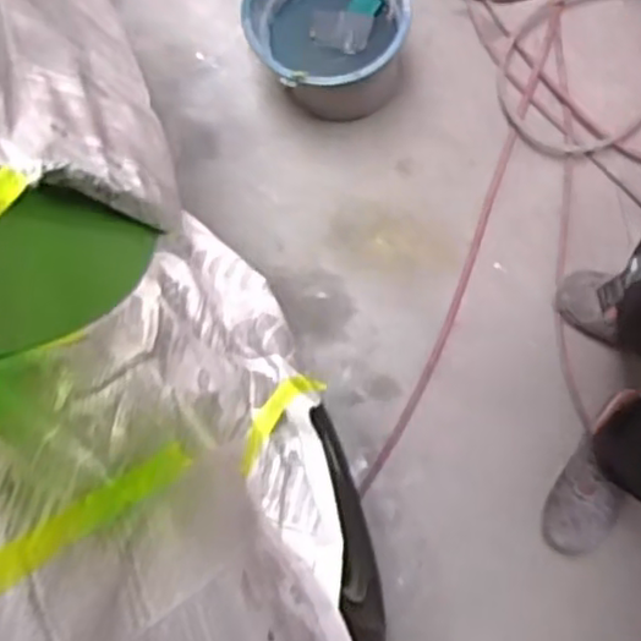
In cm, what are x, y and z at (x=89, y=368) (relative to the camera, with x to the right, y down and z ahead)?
(-14.0, 2.6, 54.1)

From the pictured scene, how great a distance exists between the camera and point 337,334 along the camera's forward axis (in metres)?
1.347

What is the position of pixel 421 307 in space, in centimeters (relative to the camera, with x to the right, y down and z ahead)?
(17.8, -2.4, 134.6)

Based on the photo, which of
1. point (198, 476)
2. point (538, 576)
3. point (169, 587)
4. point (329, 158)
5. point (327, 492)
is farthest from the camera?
point (329, 158)

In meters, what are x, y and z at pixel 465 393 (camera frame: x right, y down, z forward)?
(0.250, 0.121, 1.327)

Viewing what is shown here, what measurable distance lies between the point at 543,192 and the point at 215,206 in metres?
0.585

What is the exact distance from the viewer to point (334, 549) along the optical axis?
2.333 feet

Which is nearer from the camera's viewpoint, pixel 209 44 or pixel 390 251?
pixel 390 251

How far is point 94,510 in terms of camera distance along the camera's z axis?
1.609 feet

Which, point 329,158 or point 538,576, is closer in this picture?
point 538,576

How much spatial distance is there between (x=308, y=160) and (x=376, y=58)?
333 mm

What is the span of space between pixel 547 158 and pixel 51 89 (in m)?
0.907

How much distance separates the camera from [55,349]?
20.65 inches

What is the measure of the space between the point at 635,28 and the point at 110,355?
3.772 feet

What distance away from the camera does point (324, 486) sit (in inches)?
28.27

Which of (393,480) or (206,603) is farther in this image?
(393,480)

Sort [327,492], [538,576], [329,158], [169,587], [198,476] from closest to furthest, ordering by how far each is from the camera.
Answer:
[169,587]
[198,476]
[327,492]
[538,576]
[329,158]

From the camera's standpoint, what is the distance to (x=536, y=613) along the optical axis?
123.9 cm

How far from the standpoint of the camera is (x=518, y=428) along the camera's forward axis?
131.9cm

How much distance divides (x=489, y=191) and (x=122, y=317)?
87.0cm

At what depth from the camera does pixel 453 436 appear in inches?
51.89

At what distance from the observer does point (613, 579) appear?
1243 millimetres

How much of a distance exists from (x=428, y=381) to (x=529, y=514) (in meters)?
0.267
